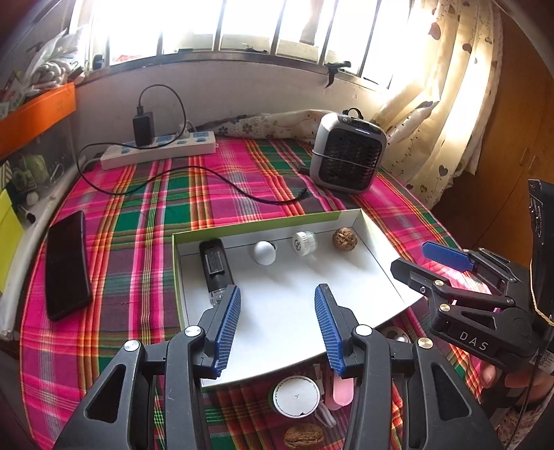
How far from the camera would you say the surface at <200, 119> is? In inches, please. 17.6 inches
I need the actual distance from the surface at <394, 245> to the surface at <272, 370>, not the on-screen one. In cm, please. 26.1 centimeters
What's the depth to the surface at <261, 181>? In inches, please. 13.7 inches
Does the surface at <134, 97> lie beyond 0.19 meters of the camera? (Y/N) Y
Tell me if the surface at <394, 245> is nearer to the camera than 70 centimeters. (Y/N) Y
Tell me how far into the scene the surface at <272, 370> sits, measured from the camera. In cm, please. 12.4 centimeters
